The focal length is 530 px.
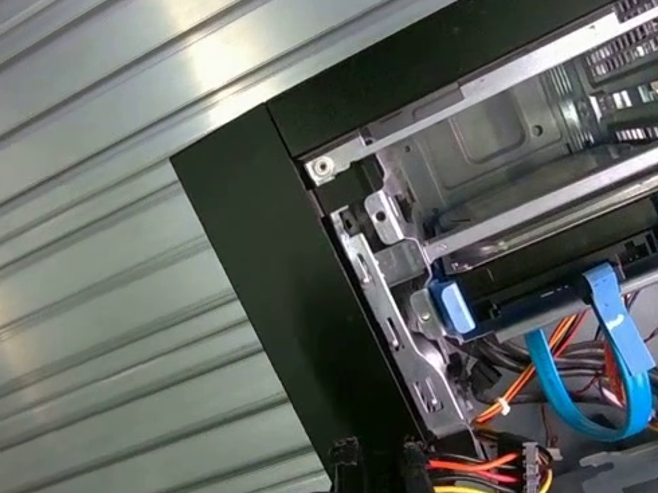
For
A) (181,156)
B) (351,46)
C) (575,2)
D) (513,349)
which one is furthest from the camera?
(351,46)

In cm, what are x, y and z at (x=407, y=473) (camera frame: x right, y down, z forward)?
(2.0, 5.7, 13.2)

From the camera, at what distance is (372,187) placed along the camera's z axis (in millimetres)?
161

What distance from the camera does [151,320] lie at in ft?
1.226

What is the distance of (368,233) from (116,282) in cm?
25.6

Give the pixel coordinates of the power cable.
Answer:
(477,472)

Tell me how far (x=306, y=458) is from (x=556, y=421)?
172mm

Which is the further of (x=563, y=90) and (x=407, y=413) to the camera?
(x=563, y=90)

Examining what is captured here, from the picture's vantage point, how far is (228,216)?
0.166m

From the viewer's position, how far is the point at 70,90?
354mm

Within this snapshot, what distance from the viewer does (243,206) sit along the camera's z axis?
0.541ft

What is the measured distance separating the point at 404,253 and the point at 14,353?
0.348 metres

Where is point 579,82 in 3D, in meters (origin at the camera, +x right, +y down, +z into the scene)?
(0.142, -0.093, 0.299)

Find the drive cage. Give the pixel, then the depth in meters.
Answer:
(497, 157), 0.315 meters

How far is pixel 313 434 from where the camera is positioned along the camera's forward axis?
6.90 inches

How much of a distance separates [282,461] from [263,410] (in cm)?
4.1

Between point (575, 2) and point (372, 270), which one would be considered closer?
point (575, 2)

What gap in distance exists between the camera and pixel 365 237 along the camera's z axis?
17.6 centimetres

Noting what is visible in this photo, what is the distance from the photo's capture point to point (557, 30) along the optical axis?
0.468 ft
